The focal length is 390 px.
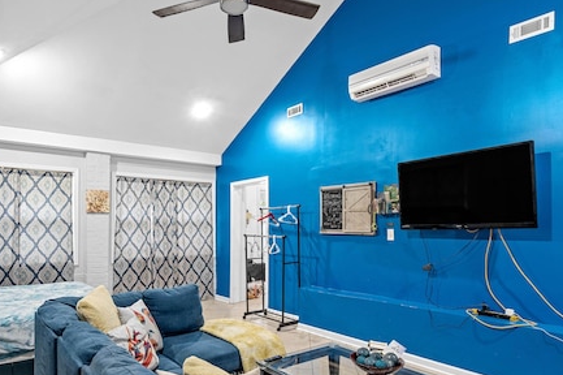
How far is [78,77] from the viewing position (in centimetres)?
444

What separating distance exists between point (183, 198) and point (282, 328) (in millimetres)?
2804

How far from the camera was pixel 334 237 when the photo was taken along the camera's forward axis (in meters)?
4.87

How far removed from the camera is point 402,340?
389 cm

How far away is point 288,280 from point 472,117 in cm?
300

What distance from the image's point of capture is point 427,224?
3.90m

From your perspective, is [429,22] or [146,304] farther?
[429,22]

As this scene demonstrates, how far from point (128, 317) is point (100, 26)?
10.3 ft

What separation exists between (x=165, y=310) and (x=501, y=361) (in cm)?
275

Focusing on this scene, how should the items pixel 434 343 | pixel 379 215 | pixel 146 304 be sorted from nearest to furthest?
1. pixel 146 304
2. pixel 434 343
3. pixel 379 215

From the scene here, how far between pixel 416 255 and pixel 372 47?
7.83ft

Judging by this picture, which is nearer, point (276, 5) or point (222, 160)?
point (276, 5)

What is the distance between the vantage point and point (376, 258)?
4426mm

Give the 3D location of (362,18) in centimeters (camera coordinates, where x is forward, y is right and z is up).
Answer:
(484, 90, 194)

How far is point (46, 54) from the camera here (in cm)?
403

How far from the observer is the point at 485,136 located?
378 centimetres

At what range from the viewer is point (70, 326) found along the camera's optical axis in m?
1.89

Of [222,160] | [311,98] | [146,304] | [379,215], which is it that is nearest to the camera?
[146,304]

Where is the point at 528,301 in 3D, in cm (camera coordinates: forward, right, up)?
(339, 200, -95)

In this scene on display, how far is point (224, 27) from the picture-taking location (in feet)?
15.3

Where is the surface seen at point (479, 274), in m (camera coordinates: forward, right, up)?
(3.67, 1.74, -0.79)

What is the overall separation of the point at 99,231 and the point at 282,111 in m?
3.19
